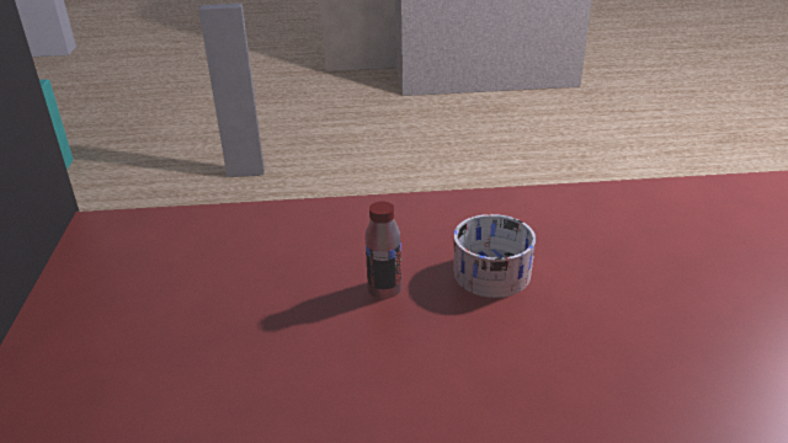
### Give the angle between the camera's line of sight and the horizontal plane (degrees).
33°.

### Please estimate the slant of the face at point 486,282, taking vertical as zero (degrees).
2°.

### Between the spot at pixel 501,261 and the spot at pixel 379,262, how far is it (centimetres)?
14.9cm.

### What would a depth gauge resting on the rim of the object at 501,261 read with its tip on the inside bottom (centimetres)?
5.3cm.

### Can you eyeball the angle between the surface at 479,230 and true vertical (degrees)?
1°.

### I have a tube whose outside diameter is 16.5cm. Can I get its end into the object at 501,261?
No.

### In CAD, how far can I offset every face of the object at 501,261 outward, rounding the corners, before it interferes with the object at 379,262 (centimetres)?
7.1cm.

